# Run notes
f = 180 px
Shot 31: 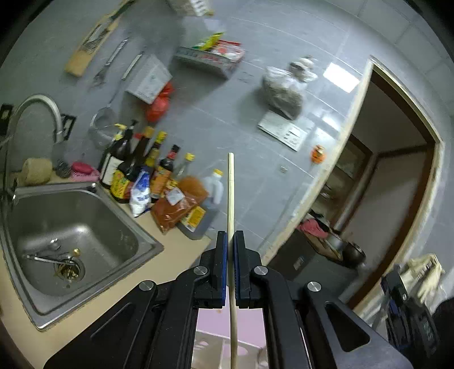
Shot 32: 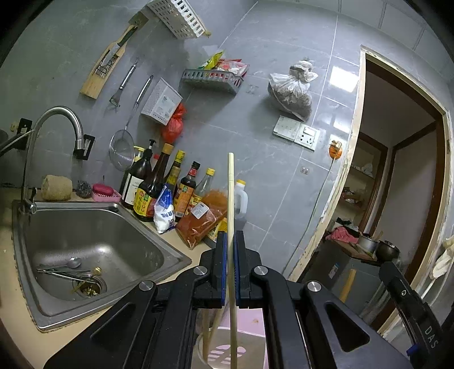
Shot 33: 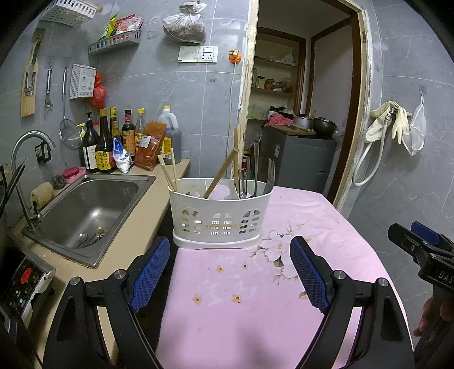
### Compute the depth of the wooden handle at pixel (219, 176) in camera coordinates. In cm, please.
I'd estimate 23.8 cm.

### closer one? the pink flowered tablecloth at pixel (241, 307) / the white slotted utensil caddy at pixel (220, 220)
The pink flowered tablecloth is nearer the lens.

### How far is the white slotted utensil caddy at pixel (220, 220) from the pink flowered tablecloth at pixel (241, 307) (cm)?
15.0 cm

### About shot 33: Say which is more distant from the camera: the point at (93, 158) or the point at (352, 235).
Probably the point at (93, 158).

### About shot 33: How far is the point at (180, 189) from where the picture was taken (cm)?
Roughly 31.5 cm from the viewpoint.

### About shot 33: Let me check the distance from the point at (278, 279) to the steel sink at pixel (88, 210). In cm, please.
They're about 70.5 cm apart.

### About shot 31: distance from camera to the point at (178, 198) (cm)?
54.0 cm from the camera.

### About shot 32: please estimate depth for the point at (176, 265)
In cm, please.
Roughly 38.3 cm.

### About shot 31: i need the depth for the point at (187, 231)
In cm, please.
57.9 cm or so.

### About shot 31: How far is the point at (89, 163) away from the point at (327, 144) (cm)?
roughly 89.6 cm

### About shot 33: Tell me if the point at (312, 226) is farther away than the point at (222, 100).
no

